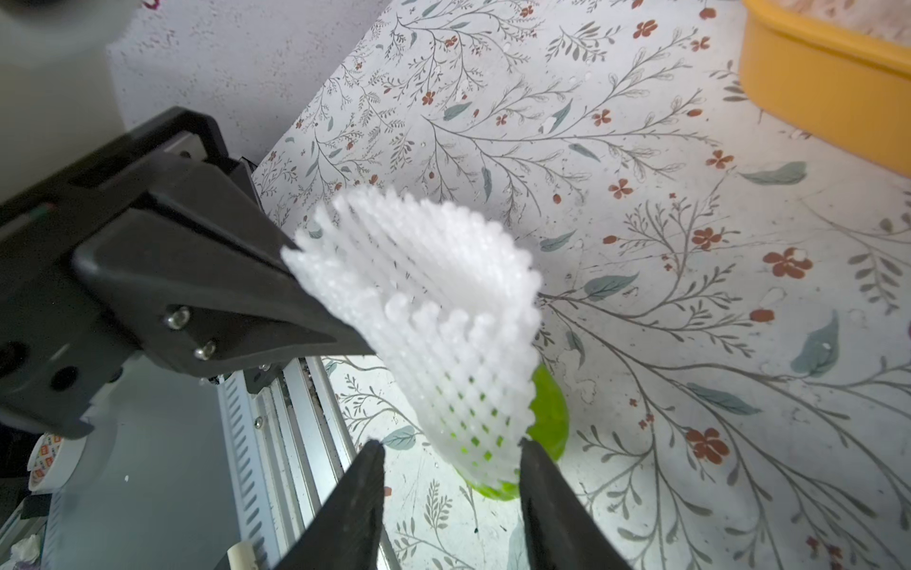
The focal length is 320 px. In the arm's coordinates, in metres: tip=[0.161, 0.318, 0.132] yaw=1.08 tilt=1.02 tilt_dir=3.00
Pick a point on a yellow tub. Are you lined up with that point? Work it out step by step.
Yellow tub: pixel (827, 98)
Where the gripper would land if lowered vertically: (549, 456)
Gap right in the picture ≈ 0.159 m
Gap up in the picture ≈ 0.145 m
Picture right, in the arm's axes = (cos(yaw), sin(yaw)) = (cos(1.08), sin(1.08)) = (0.471, 0.882)
Picture up, in the arm's axes = (-sin(yaw), cos(yaw)) = (-0.882, 0.471)
Move = gap right · picture right + gap up · picture up = 0.159 · (0.471, 0.882) + 0.145 · (-0.882, 0.471) = (-0.053, 0.209) m
New position = tip + move = (0.161, 0.318) + (-0.053, 0.209) = (0.108, 0.527) m
Length of the move = √((-0.053)² + 0.209²) = 0.216 m
Lined up (within 0.02 m)? 0.216 ≥ 0.02, so no
